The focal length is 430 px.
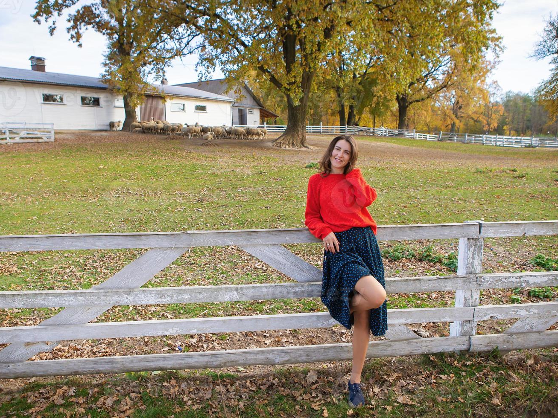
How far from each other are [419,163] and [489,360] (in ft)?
57.3

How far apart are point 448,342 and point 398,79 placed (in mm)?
18846

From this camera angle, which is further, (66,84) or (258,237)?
(66,84)

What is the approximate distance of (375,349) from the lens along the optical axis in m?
3.93

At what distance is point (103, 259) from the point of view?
733cm

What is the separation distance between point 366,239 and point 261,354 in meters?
1.41

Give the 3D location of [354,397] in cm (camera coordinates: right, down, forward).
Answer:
(62, 155, 352)

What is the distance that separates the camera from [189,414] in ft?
11.2

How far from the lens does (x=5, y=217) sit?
947 centimetres

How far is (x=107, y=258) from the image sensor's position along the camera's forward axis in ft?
24.2

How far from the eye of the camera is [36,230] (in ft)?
28.2

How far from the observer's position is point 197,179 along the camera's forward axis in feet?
47.1

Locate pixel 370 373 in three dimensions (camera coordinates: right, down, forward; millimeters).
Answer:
(841, 1511, 3935)

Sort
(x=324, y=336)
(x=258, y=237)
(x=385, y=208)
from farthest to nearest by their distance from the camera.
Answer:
(x=385, y=208) > (x=324, y=336) > (x=258, y=237)

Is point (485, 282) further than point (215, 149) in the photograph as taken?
No

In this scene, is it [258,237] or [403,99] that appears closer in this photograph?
[258,237]

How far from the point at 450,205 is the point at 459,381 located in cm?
784

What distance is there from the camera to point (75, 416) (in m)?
3.35

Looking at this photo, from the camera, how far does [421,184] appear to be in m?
14.2

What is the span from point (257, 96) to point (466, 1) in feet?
174

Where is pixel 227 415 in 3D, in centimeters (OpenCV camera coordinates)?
(-42, 166, 341)

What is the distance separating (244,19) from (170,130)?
12.2m

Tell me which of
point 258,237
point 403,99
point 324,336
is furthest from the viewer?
point 403,99
